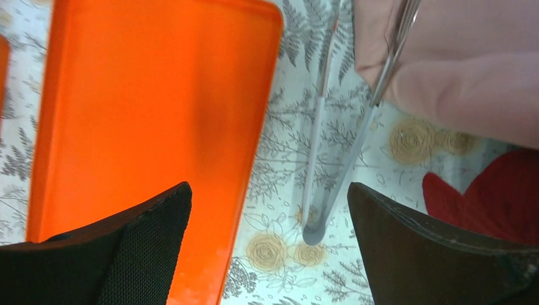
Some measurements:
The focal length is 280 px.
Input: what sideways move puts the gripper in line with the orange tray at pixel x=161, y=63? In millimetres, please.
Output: Left by 101 millimetres
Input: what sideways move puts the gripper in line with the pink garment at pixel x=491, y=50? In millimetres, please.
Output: Right by 183 millimetres
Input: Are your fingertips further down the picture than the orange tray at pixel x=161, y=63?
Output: Yes
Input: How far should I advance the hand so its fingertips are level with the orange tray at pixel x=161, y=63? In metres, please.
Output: 0.145 metres
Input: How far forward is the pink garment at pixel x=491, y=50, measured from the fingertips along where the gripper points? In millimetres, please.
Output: 131 millimetres
